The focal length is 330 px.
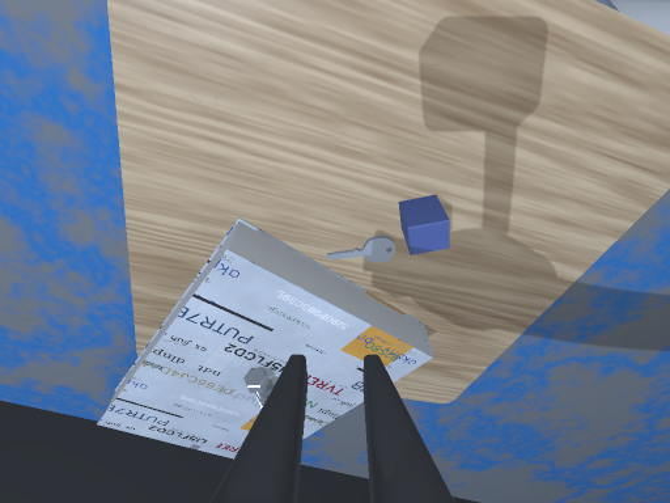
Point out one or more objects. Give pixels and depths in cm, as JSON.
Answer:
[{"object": "book", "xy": [259, 330], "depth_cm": 22.3}, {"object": "key", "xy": [370, 250], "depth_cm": 22.2}, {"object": "block", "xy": [424, 224], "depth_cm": 17.9}, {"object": "bolt", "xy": [258, 384], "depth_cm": 23.8}]

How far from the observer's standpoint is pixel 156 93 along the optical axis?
16.2 cm

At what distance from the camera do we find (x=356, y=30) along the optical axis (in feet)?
0.488

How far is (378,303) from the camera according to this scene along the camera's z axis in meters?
0.253

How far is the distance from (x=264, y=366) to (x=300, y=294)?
0.081 m

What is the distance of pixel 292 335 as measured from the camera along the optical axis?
22.8 cm

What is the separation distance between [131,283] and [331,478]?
1.917ft

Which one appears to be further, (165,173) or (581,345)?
(581,345)

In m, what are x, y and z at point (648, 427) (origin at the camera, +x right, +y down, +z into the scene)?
(0.386, 0.217, 0.411)

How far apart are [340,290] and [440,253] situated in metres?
0.073

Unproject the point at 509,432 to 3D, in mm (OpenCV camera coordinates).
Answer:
(214, 222, 409)

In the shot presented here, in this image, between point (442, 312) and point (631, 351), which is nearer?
point (442, 312)

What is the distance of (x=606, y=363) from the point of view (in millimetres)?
321

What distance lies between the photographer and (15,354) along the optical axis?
28.7 cm

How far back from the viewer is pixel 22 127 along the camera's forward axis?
0.172 meters

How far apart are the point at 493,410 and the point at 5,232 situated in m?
0.460

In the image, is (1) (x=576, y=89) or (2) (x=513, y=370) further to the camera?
(2) (x=513, y=370)

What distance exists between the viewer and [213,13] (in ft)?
0.471
